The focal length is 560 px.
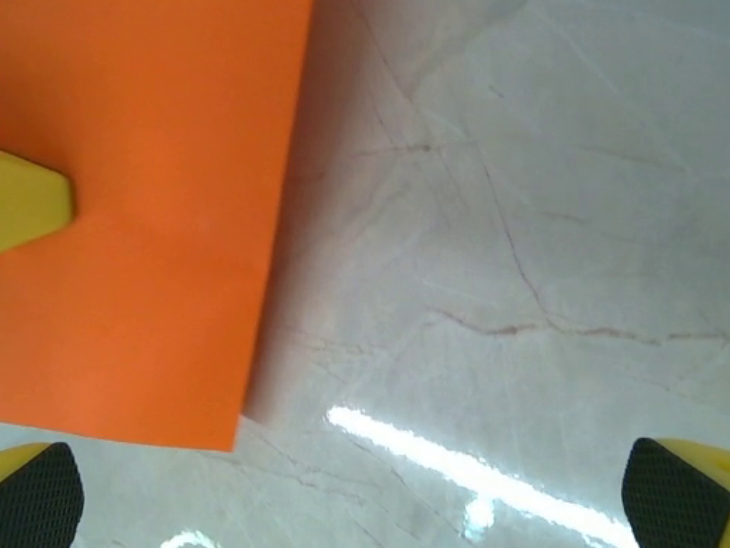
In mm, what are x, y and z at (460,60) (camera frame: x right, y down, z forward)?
(25, -57, 149)

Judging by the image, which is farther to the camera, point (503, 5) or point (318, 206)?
point (318, 206)

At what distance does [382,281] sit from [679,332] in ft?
0.250

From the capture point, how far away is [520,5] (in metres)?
0.139

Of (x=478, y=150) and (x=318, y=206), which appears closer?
(x=478, y=150)

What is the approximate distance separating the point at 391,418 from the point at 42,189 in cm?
12.0

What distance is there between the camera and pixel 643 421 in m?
0.132

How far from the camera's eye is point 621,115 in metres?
0.129

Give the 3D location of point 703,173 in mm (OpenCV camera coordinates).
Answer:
(73, -22, 122)

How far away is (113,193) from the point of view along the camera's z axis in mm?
162

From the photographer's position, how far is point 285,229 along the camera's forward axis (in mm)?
184

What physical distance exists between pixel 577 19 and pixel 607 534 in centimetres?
12.3

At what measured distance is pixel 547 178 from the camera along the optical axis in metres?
0.139

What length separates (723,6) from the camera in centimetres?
11.8

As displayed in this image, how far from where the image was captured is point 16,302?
6.60 inches

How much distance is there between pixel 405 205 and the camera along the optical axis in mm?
160

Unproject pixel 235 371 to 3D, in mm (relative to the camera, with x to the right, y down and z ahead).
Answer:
(-42, 32, 182)

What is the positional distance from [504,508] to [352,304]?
0.230 ft

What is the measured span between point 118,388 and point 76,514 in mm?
92

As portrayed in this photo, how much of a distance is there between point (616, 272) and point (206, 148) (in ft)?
0.374
